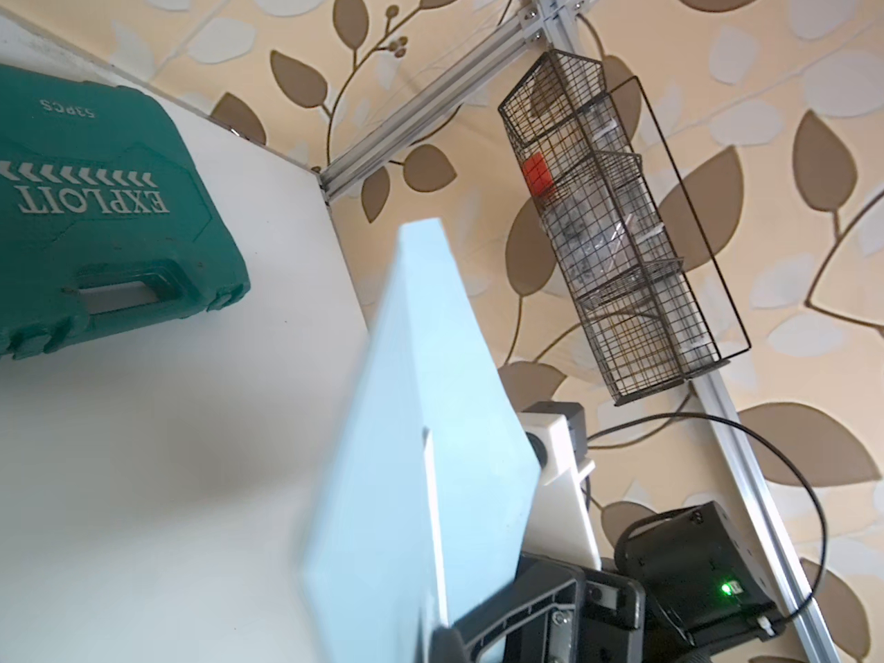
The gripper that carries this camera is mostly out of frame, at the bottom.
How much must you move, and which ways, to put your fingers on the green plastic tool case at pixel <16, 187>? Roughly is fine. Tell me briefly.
Shift 27 centimeters left, 6 centimeters up and 27 centimeters forward.
